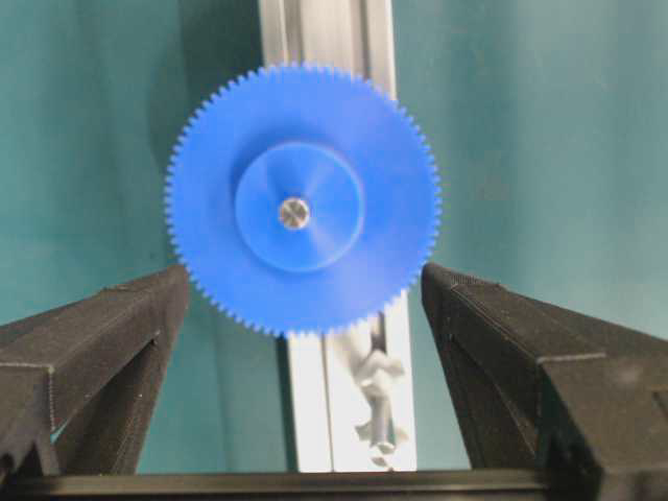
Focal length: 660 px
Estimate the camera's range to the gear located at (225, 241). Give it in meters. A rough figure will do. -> 0.30 m.
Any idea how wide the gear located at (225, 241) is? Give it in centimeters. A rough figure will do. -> 13 cm.
